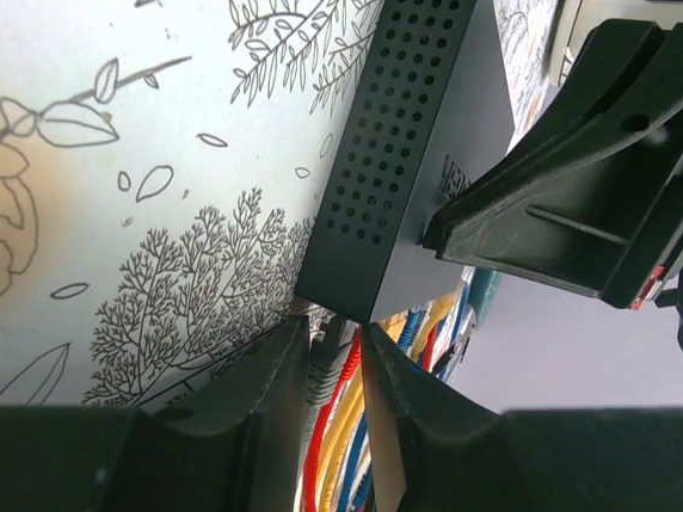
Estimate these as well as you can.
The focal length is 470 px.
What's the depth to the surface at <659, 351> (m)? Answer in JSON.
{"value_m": 0.682}

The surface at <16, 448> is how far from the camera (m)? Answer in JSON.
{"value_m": 0.031}

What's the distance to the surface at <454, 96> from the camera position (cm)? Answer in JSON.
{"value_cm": 13.2}

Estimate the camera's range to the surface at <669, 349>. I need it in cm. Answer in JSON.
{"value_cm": 67.6}

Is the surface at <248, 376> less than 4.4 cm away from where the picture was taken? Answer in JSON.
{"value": false}

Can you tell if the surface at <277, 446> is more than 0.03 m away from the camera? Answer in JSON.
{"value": true}

